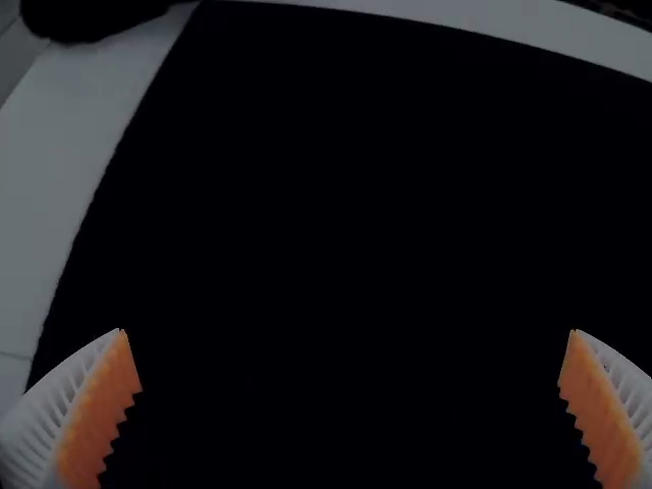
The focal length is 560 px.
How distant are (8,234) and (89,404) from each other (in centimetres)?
42.5

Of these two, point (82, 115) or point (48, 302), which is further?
point (82, 115)

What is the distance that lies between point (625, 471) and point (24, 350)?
414 mm

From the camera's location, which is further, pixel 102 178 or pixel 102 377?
pixel 102 178

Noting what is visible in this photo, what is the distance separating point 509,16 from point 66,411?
36.68 inches

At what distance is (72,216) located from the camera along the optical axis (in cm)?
44.8

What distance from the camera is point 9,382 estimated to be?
0.341 metres

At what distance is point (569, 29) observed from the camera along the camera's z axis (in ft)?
2.889

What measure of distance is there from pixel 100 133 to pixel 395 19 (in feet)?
1.448

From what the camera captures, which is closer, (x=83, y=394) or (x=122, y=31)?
(x=83, y=394)

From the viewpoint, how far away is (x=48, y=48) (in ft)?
2.036

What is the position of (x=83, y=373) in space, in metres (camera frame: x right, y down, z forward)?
(-0.058, 0.025, 0.104)

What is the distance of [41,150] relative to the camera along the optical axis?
496 mm

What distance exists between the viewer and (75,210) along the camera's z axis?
1.485ft

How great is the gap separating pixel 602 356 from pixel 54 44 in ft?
2.537

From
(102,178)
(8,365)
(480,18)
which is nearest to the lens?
(8,365)

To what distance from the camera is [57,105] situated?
1.781 ft

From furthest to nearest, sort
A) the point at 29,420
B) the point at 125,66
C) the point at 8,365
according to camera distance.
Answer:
the point at 125,66 → the point at 8,365 → the point at 29,420

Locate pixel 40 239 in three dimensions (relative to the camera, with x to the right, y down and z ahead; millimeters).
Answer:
(-281, -13, 426)

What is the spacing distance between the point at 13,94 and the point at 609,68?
0.883 m

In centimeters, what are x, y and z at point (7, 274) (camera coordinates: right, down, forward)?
(-30.3, 1.7, 39.9)

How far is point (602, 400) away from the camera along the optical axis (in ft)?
0.338

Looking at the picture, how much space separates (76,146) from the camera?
505 millimetres
